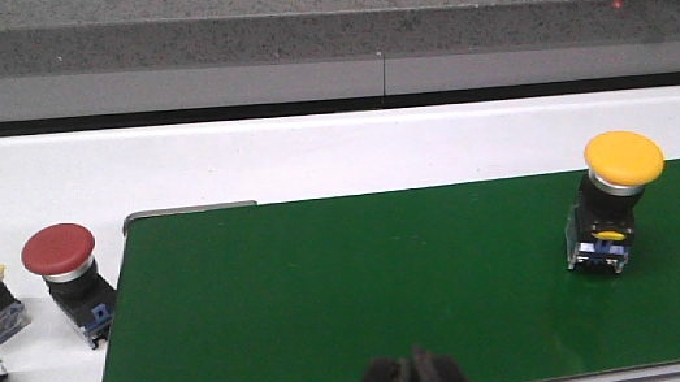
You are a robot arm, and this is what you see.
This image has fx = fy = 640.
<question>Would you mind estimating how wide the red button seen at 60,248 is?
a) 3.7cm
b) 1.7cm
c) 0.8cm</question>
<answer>a</answer>
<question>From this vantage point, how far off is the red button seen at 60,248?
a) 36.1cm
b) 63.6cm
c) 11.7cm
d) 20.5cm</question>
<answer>a</answer>
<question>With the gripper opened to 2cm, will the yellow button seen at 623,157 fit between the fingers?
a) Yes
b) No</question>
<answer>b</answer>
